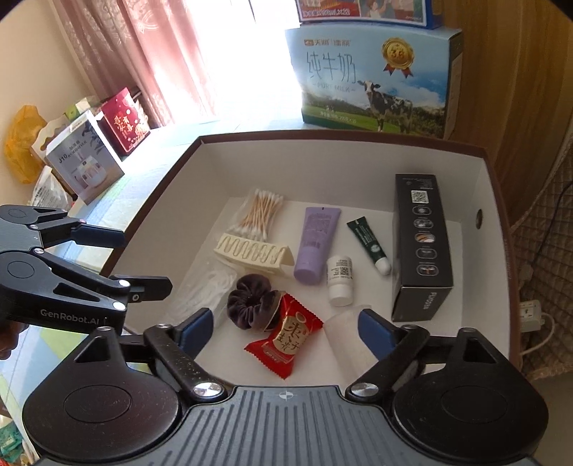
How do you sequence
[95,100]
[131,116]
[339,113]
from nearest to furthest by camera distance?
1. [339,113]
2. [131,116]
3. [95,100]

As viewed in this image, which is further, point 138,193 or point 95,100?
point 95,100

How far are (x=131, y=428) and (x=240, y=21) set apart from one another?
5.649ft

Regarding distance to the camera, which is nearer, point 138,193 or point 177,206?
point 177,206

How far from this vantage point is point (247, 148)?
0.316 metres

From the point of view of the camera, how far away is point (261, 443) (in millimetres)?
41

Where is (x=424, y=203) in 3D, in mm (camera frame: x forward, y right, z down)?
(225, 130, -42)

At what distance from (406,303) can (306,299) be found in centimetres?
11.2

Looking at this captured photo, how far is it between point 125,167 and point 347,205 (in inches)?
23.19

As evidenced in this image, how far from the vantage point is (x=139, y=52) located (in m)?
1.119

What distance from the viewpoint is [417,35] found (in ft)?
0.749

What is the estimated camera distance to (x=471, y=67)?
34.9cm

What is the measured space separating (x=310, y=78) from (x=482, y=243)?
0.380 m

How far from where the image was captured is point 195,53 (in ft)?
3.720

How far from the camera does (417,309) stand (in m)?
0.220

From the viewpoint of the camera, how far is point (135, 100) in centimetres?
128.4

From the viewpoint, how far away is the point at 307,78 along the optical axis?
406mm

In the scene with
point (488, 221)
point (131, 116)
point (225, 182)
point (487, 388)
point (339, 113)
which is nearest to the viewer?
point (487, 388)

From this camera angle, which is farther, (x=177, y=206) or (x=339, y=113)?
(x=339, y=113)

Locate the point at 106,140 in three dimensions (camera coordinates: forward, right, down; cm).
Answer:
(51.0, -43.8, -26.3)

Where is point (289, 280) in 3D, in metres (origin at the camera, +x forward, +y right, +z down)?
(0.305, 0.004, 0.037)

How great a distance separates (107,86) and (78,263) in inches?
71.74

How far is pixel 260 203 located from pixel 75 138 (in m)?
0.487
